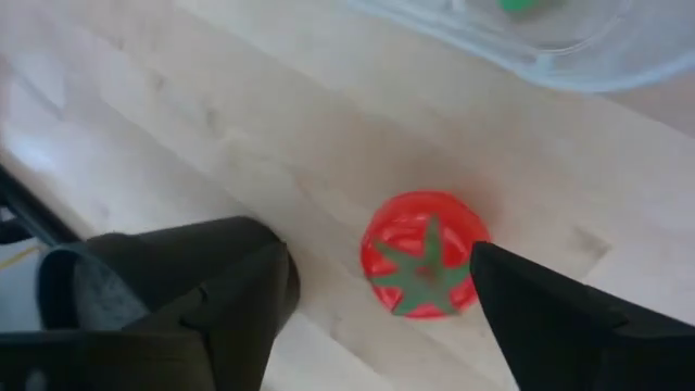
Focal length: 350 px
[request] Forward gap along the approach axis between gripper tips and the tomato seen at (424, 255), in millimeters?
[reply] 22
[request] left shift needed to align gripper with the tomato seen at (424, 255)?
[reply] no
